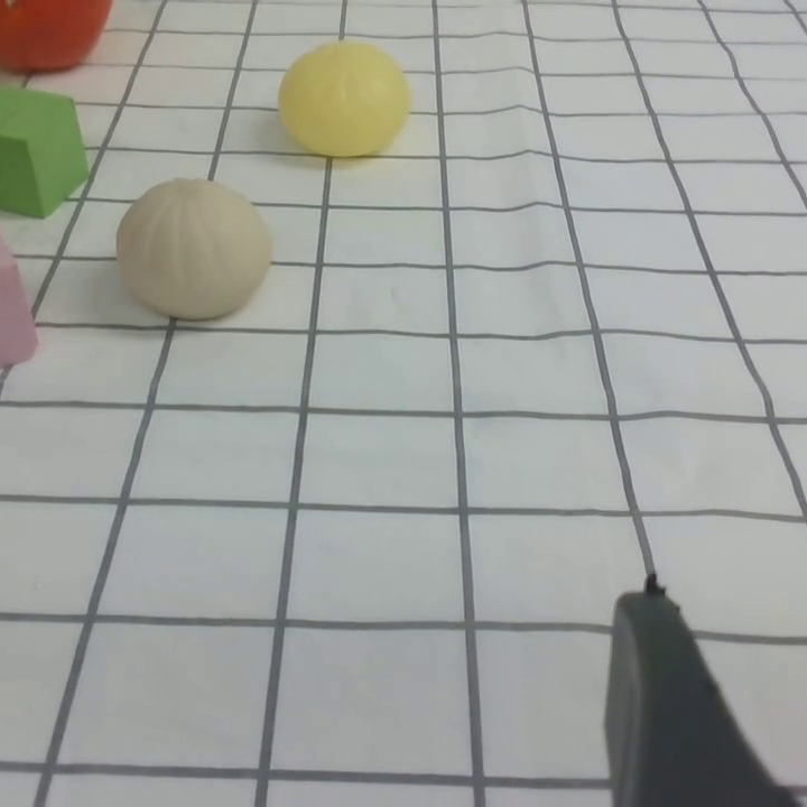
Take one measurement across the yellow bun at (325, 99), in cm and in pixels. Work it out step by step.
True size ≈ 5.4 cm
Edges: (278, 99), (409, 99)
Apparent size = 409 − 278 = 131 px
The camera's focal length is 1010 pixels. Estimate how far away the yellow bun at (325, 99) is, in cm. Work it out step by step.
Depth = focal length × true size ÷ apparent size = 1010 × 5.4 ÷ 131 = 41.6 cm
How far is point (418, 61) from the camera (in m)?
0.503
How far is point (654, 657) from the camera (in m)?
0.093
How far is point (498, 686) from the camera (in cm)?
24.6
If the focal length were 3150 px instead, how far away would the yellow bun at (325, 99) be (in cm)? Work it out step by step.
Depth = focal length × true size ÷ apparent size = 3150 × 5.4 ÷ 131 = 129.8 cm
